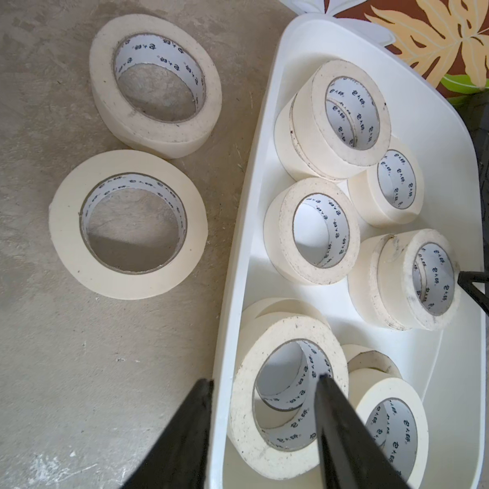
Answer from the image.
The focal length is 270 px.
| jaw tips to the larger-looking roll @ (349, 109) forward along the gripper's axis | 317mm. |
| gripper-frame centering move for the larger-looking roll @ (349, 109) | Right by 102mm, then up by 70mm. |
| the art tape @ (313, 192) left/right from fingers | Right by 51mm. |
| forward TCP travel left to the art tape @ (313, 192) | 236mm. |
